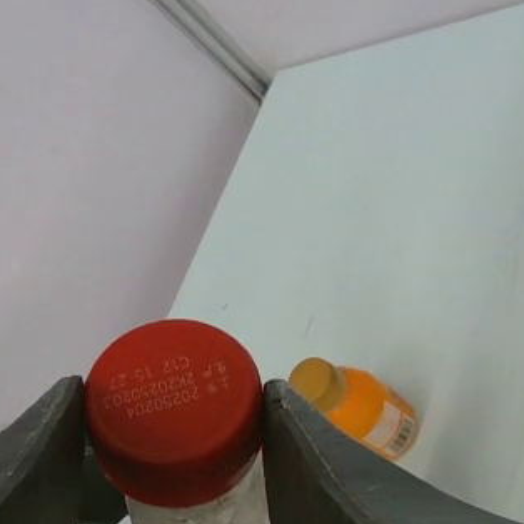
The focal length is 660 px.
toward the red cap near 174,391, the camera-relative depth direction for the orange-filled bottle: closer
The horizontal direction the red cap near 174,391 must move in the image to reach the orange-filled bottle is right.
